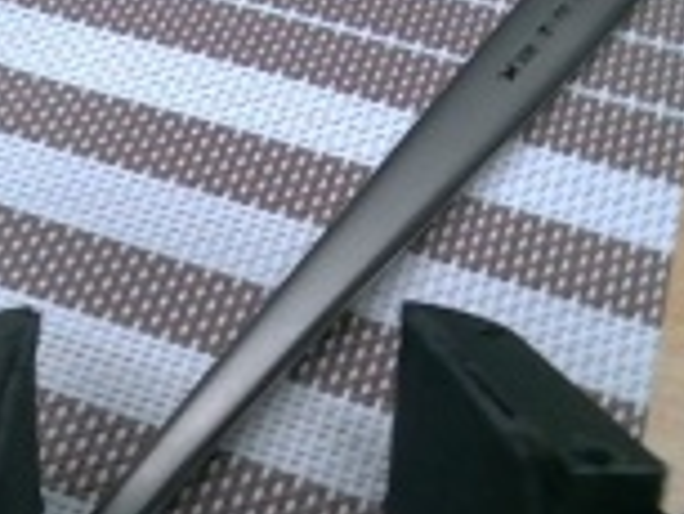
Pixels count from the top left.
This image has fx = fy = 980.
Give me the range from the camera to the spot at (x=306, y=11). Measure in meters. Leave out the unit.

0.149

Give me the range from the camera to the steel spoon at (x=444, y=154). Measure in meters. Leave out the unit.

0.134

Give me the range from the camera to the spot at (x=413, y=395). Measure in meters. Leave out the unit.

0.090

Give me the range from the camera to the spot at (x=529, y=46). Measure in meters. Leave out the unit.

0.145

Give me the range from the camera to the spot at (x=2, y=341). Measure in meters. Leave out the unit.

0.083

Give me the range from the camera to the spot at (x=100, y=140). Measure in meters. Leave out the unit.

0.131

